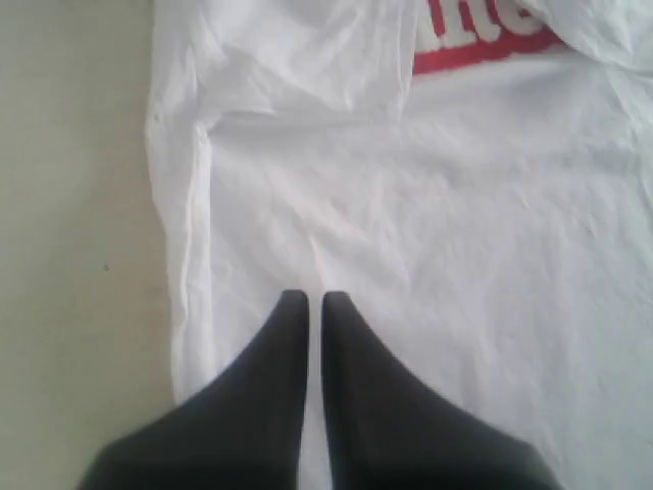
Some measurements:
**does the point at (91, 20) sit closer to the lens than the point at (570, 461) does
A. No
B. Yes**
B.

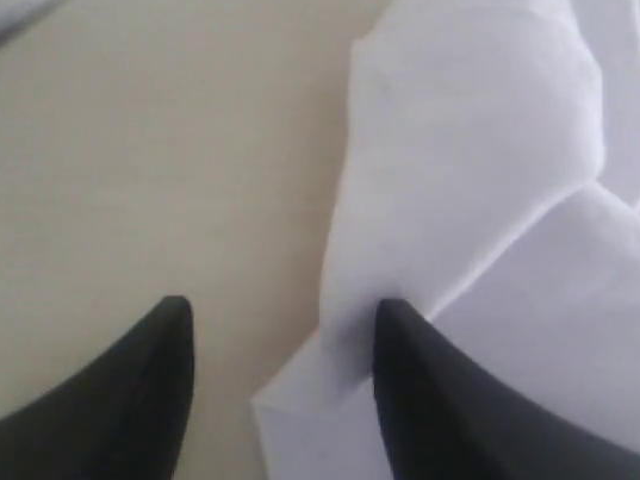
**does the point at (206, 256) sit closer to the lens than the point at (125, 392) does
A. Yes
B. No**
B.

